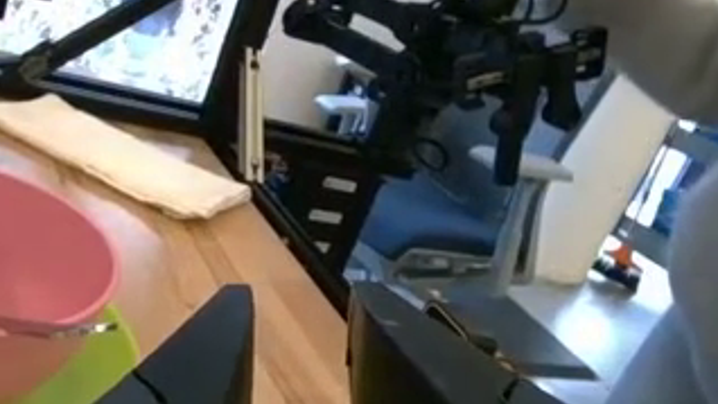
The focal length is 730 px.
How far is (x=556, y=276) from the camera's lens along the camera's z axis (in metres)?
3.761

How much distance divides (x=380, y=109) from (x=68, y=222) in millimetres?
662

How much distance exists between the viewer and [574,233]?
369.2cm

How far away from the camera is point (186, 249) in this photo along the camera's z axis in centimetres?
54.5

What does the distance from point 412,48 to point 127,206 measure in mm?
460

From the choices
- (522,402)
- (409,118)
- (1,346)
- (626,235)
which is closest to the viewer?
(522,402)

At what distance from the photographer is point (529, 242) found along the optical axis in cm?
191.4

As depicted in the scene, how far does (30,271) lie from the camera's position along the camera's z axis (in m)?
0.347

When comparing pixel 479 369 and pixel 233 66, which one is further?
pixel 233 66

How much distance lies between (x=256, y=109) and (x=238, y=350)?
725 millimetres

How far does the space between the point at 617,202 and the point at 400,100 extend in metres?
2.969

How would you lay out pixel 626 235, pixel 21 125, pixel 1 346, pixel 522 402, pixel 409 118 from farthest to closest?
pixel 626 235 → pixel 409 118 → pixel 21 125 → pixel 1 346 → pixel 522 402

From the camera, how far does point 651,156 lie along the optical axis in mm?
3657

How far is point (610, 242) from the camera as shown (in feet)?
12.879

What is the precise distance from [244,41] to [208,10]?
61mm

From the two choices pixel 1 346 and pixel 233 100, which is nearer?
pixel 1 346

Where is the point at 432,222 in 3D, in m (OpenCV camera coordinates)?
(0.171, 0.049, 1.864)

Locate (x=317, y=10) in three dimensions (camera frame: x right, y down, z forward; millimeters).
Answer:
(-49, -215, 818)

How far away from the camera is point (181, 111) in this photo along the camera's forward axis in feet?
2.729

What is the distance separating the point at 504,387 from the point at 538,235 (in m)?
1.942

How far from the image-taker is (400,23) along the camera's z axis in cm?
90.2

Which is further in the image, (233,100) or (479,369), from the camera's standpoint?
(233,100)

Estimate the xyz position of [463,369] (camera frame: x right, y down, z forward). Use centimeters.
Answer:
(1.0, 1.7, 7.9)
